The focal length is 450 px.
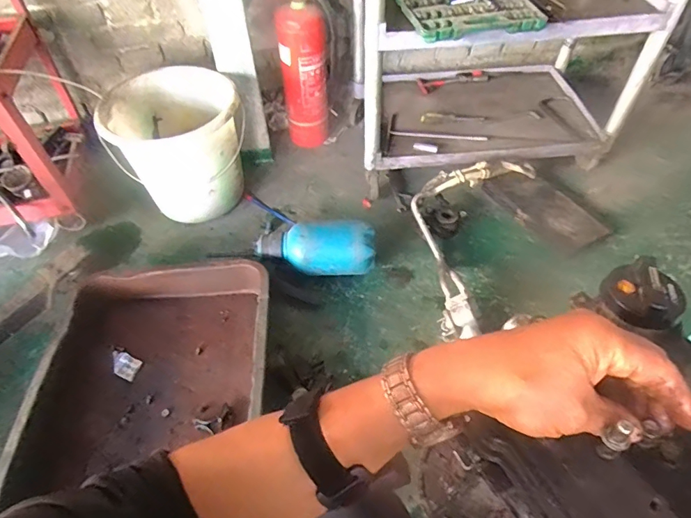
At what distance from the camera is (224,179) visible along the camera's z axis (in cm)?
117.5

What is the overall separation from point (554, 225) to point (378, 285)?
468 mm

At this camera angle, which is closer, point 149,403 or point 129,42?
point 149,403

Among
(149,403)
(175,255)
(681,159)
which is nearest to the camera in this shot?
(149,403)

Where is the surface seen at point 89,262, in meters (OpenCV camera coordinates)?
(-0.589, 0.009, 1.032)

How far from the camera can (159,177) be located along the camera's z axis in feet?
3.741

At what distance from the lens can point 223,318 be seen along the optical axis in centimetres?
101.9

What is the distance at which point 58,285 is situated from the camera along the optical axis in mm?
1004

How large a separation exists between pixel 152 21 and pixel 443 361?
129.8 cm

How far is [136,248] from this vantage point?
1.184 m

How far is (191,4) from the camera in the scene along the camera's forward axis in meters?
1.231

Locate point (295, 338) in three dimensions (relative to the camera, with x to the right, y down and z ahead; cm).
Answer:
(-11.1, 17.8, 100.2)

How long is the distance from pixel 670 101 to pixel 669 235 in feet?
2.018

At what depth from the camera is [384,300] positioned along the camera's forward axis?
41.98 inches

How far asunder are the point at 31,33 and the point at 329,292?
37.35 inches

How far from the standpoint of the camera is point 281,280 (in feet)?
3.436

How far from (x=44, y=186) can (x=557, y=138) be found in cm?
132.3

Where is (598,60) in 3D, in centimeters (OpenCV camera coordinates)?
(89.6, -70.3, 159.3)

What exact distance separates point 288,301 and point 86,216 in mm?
636

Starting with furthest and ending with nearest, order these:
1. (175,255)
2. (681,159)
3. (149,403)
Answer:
(681,159)
(175,255)
(149,403)

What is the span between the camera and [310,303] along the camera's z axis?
1.051m

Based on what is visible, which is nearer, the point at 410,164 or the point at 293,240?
the point at 293,240

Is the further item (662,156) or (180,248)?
(662,156)
